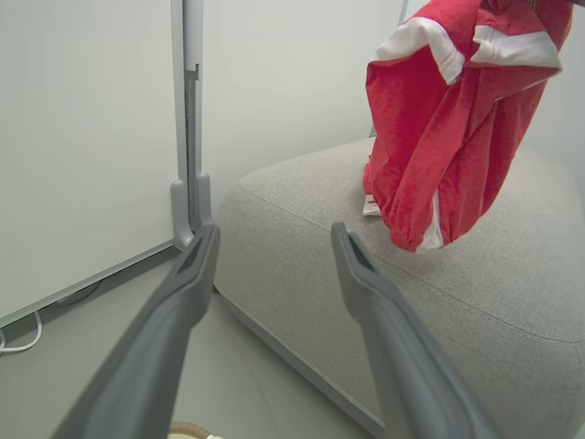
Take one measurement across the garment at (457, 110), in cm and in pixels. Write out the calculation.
Actual size: about 16.0 cm
Edges: (368, 65), (519, 142)
Apparent size = sqrt((519 - 368)^2 + (142 - 65)^2) = 169 px
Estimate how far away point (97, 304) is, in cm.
67.4
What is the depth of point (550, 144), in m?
1.05
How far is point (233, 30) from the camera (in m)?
0.69
